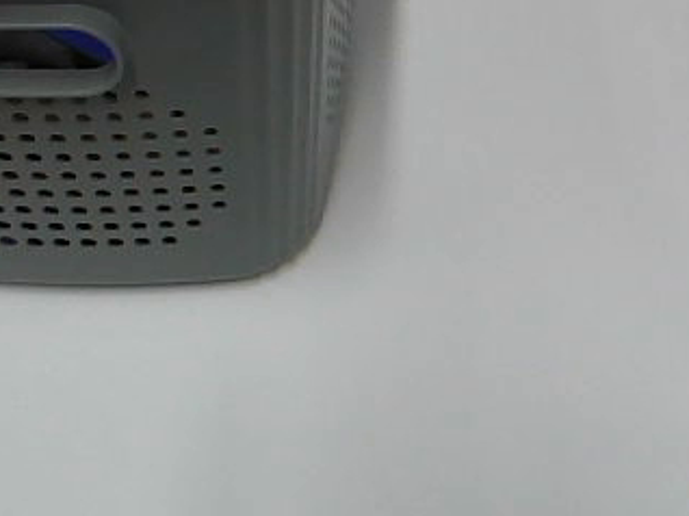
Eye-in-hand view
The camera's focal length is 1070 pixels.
Prompt: Which lies at a shorter distance from the camera: the point at (241, 59) or the white table at (655, 109)?
Response: point at (241, 59)

Prompt: depth of the grey perforated basket at (48, 155)
Report lengths in inches. Digits only.
Response: 14.2

Prompt: Which one is deeper in the image, the point at (679, 79) or the point at (55, 508)?
Response: point at (679, 79)

Prompt: Which is closer to where the photo was taken from, the point at (653, 46) or the point at (601, 443)?
Response: point at (601, 443)

